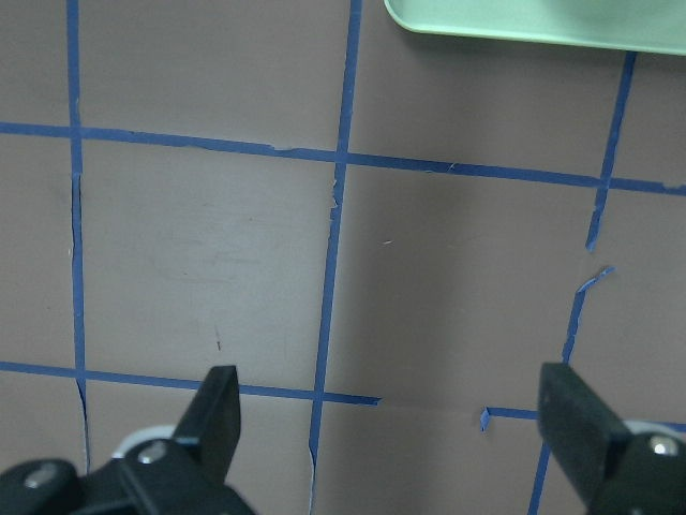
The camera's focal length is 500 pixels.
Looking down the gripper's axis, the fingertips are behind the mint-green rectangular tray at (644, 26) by 30.9 centimeters.
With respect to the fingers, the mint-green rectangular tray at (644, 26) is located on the right.
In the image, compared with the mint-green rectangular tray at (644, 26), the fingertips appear lower.
